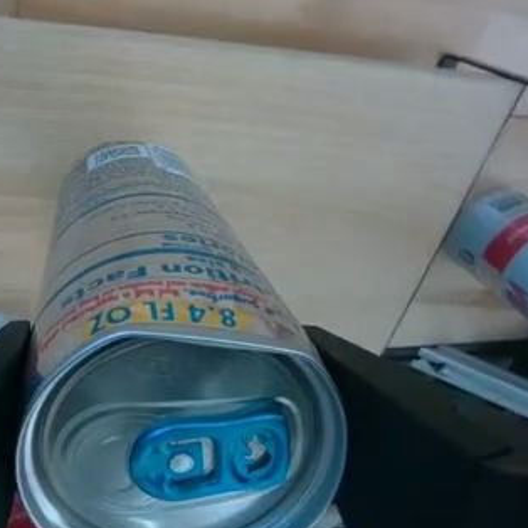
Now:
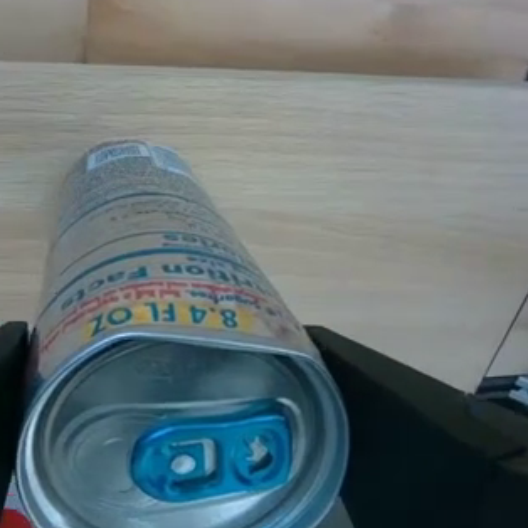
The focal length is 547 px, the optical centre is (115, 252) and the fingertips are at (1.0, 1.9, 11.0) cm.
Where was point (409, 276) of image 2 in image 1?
[323, 247]
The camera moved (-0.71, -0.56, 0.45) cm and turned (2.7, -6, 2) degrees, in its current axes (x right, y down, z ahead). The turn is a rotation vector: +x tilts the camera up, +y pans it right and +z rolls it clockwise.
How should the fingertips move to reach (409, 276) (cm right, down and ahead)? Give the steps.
Match in image 1: (323, 247)
Lens distortion: small, but the parallax is too slight for a reliable depth
Estimated depth ≈ 25.7 cm
Right of the camera = (x - centre x) * depth / focal length = (409 - 115) * 25.7 / 547 = 13.8 cm
Down from the camera = (y - centre y) * depth / focal length = (276 - 252) * 25.7 / 547 = 1.1 cm
From the fingertips = (right, down, depth) - fingertips = (13.8, 1.1, 25.7) - (1.0, 1.9, 11.0) = (12.8, -0.8, 14.7) cm
Would closing now pinch that exact spot? no
